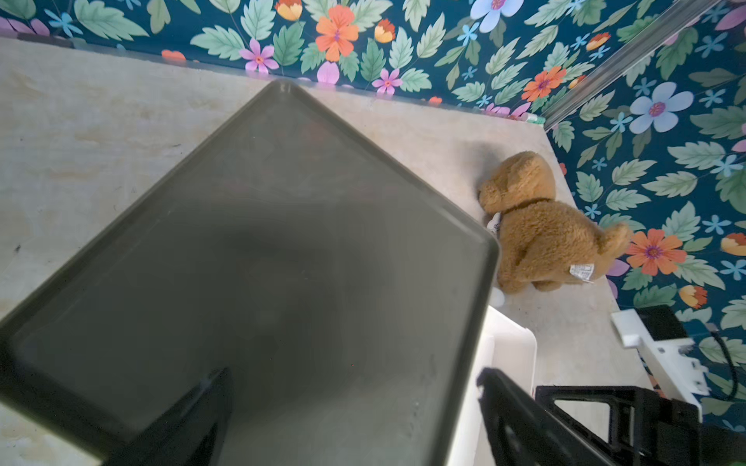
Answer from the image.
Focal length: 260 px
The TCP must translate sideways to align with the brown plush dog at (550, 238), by 28.3 centimeters to the right.
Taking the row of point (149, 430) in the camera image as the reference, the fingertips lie above it.
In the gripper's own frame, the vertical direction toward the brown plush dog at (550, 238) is down.
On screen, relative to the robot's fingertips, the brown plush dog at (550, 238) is higher.
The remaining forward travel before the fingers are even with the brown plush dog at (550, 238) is 27.9 centimeters.
